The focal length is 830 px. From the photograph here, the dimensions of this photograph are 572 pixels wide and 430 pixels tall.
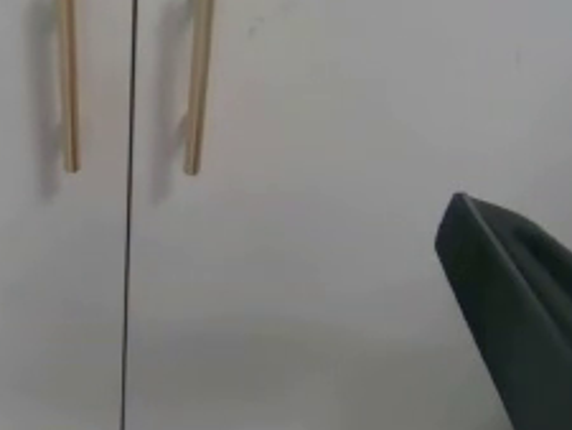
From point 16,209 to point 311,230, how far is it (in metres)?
0.217

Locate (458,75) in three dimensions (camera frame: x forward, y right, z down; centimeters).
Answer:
(56.1, 10.1, -8.6)

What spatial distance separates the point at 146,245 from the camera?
0.624 m

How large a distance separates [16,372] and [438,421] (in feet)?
1.301

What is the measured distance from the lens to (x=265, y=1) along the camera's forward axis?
0.504m

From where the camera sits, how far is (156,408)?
0.766 m

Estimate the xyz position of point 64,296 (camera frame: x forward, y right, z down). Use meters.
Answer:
(0.649, -0.177, 0.065)

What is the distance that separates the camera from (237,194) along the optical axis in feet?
1.978

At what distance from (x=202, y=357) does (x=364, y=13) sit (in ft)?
1.100

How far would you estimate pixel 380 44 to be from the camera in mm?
536

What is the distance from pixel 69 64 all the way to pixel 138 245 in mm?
181

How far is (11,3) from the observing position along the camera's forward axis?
0.476 meters

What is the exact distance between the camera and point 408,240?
656 mm

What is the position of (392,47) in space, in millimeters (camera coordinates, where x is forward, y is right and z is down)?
(539, 60, -101)

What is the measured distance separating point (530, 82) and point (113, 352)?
37.8 centimetres

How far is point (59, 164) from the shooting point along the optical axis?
0.559 meters

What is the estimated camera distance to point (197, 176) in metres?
0.587
